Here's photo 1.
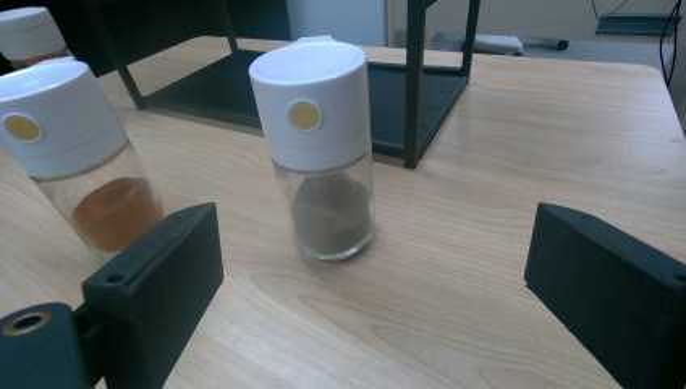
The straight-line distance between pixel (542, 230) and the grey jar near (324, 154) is 0.116 m.
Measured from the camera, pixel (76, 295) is 0.242 m away.
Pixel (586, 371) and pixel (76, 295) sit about 0.314 m from each other.
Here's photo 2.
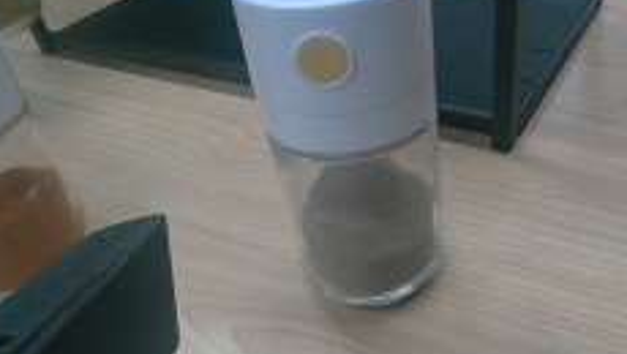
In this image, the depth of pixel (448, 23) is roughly 0.435 m.
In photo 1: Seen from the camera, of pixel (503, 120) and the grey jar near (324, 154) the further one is pixel (503, 120).
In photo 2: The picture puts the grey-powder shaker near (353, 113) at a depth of 0.177 m.
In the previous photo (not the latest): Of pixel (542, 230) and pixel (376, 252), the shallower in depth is pixel (542, 230).
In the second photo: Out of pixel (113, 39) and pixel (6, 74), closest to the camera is pixel (6, 74).
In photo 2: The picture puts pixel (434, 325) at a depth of 0.228 m.
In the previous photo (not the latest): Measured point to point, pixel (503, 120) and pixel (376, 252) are 0.229 m apart.
